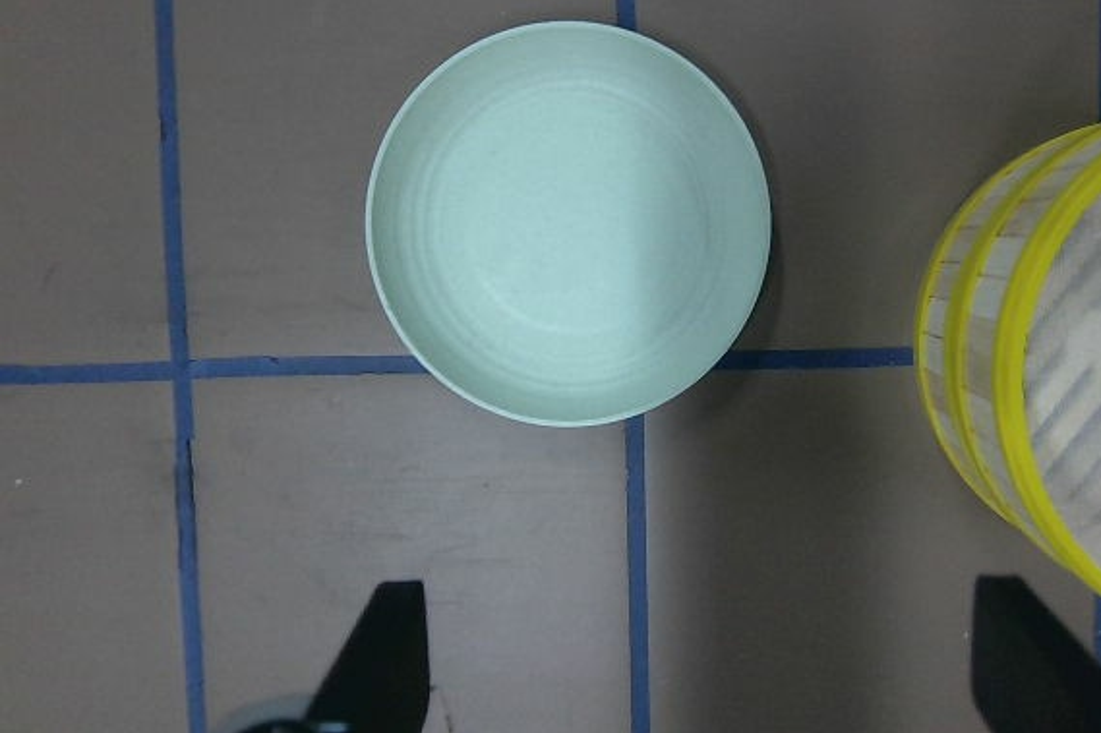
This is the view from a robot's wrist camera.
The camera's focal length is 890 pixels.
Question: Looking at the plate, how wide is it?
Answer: ~200 millimeters

